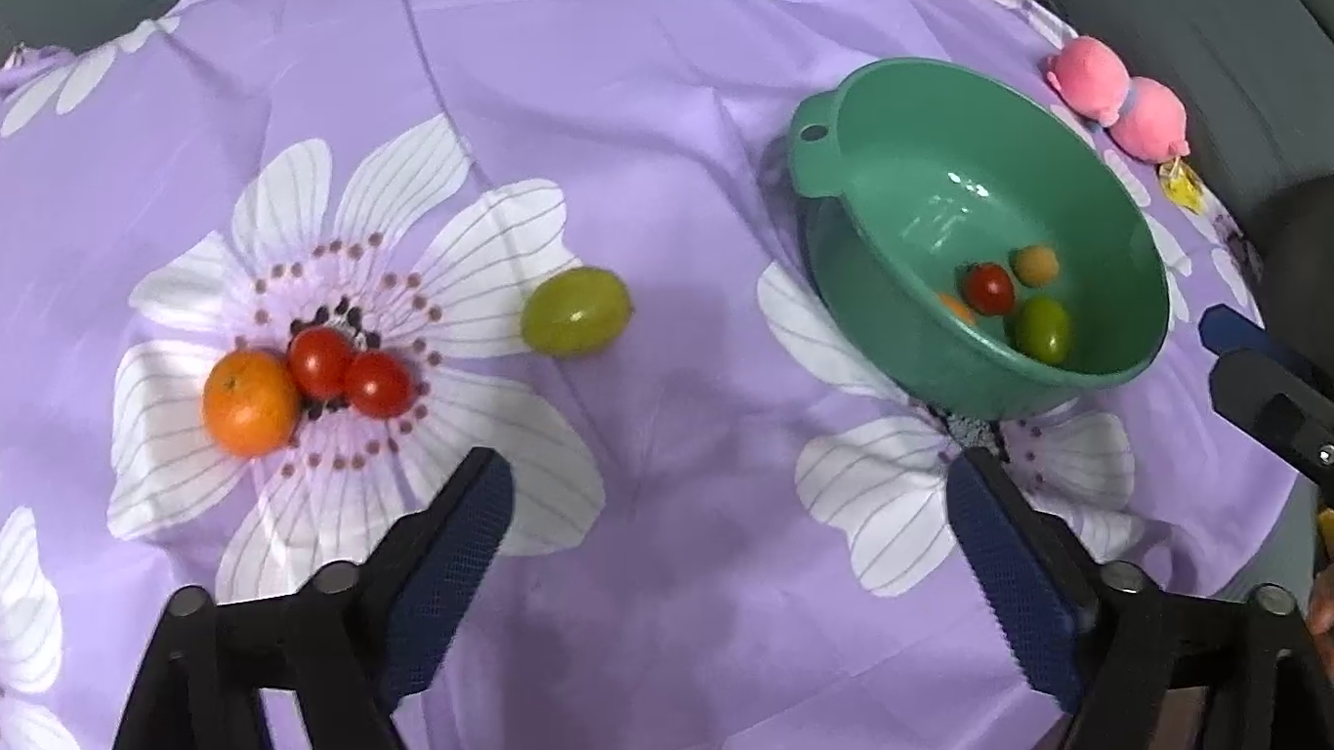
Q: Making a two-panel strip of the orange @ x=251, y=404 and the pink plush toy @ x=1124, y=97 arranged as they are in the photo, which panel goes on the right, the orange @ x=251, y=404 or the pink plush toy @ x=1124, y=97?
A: the pink plush toy
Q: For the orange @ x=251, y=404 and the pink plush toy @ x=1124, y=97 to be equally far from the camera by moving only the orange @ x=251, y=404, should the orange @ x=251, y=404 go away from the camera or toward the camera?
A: away from the camera
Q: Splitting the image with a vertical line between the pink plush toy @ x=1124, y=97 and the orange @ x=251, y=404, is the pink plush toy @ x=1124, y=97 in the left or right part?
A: right
